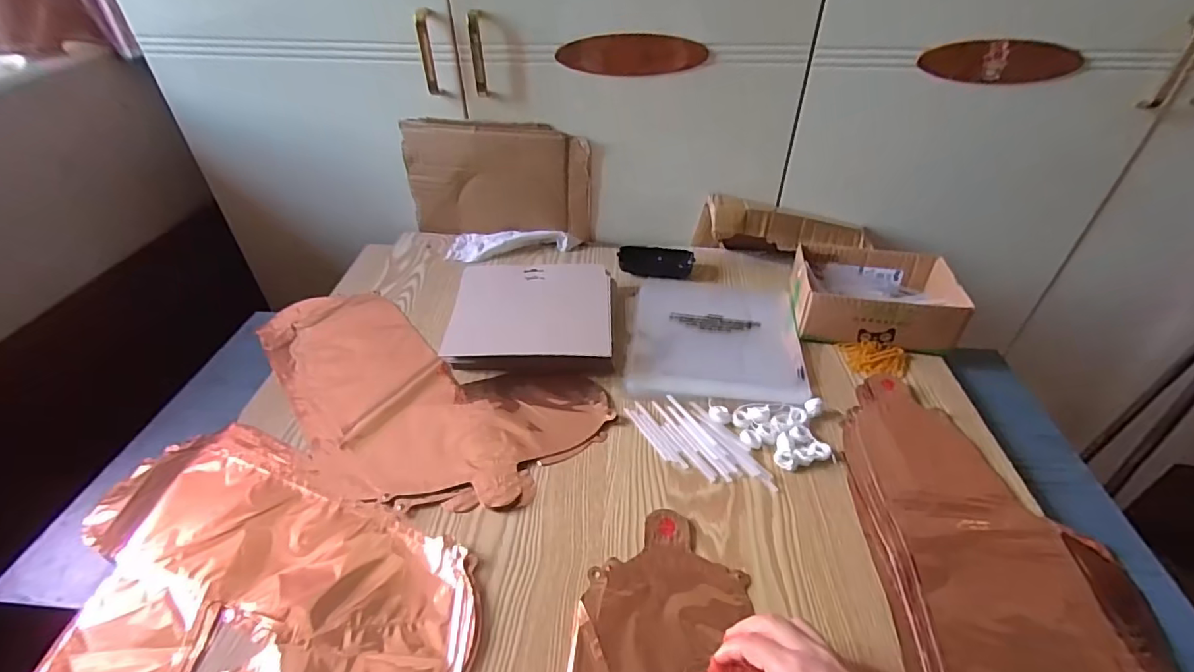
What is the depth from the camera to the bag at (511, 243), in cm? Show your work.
Edges: (447, 250), (581, 241)
True span across the line of sight ≈ 20.5 cm
Span in pixels = √((581 - 447)² + (250 - 241)²) = 134 px
Focal length ≈ 530 px
Distance = focal length · true span / span in pixels = 530 · 20.5 / 134 = 81.1 cm
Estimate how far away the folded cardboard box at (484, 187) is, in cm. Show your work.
Edges: (406, 173), (592, 181)
True span across the line of sight ≈ 28.2 cm
Span in pixels = √((592 - 406)² + (181 - 173)²) = 186 px
Distance = focal length · true span / span in pixels = 530 · 28.2 / 186 = 80.4 cm
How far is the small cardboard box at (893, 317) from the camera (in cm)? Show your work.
Edges: (790, 288), (974, 307)
True span across the line of sight ≈ 23.3 cm
Span in pixels = √((974 - 790)² + (307 - 288)²) = 185 px
Distance = focal length · true span / span in pixels = 530 · 23.3 / 185 = 66.8 cm
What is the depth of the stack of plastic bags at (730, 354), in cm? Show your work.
Edges: (626, 353), (805, 364)
True span across the line of sight ≈ 22.9 cm
Span in pixels = √((805 - 626)² + (364 - 353)²) = 179 px
Distance = focal length · true span / span in pixels = 530 · 22.9 / 179 = 67.8 cm
